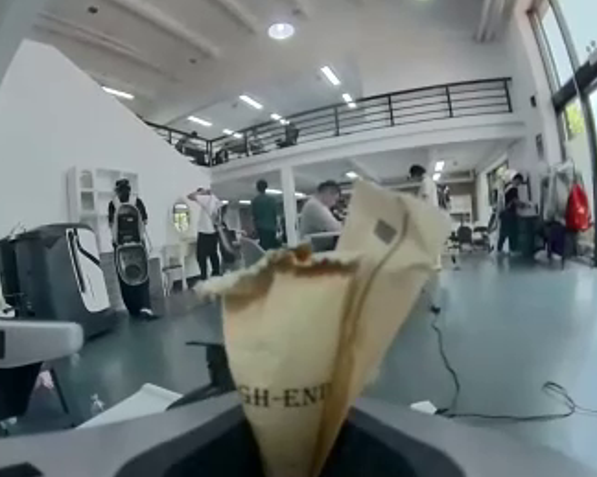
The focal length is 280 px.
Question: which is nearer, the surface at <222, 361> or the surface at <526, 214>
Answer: surface at <222, 361>

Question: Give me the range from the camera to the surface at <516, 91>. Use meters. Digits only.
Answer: 4.26

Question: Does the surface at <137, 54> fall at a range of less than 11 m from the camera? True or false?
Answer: true

